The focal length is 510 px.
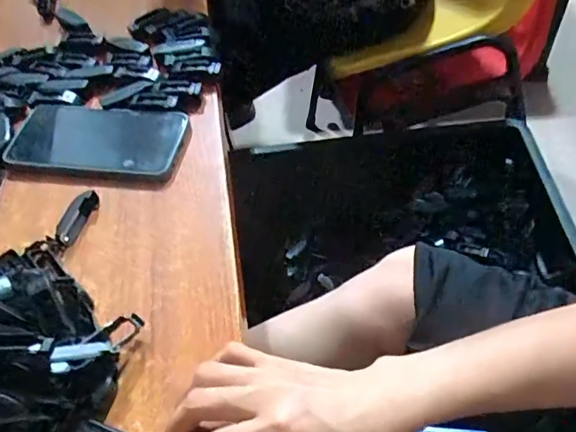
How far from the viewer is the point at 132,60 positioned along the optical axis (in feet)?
1.74

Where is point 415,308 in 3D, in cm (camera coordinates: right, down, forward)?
(10.5, 7.6, 41.7)

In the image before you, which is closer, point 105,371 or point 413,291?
point 105,371

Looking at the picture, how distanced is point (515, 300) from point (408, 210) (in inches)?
17.69

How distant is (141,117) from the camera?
0.48 metres

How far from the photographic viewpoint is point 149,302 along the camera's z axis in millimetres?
375

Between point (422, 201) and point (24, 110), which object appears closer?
point (24, 110)

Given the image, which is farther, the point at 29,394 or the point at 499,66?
the point at 499,66

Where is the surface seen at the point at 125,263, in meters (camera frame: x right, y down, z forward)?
(-0.128, 0.037, 0.399)

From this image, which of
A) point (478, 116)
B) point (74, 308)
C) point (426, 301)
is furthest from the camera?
point (478, 116)

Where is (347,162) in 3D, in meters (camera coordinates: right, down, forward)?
(0.102, -0.091, 0.875)

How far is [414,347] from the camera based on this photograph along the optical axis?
41.4 cm

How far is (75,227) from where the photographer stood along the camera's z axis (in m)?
0.42

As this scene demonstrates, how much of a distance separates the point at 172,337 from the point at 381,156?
604 mm

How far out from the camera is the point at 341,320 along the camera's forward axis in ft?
1.49

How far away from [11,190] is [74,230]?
0.306 ft

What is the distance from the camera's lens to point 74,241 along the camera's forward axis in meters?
0.41

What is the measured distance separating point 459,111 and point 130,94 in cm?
60.7

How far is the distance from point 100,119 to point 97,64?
0.271 ft

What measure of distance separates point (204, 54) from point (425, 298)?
1.058ft

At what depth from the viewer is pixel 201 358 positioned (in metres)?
0.34

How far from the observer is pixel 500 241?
771 millimetres

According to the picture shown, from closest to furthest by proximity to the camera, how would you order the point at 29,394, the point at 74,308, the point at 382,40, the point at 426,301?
the point at 29,394 < the point at 74,308 < the point at 426,301 < the point at 382,40
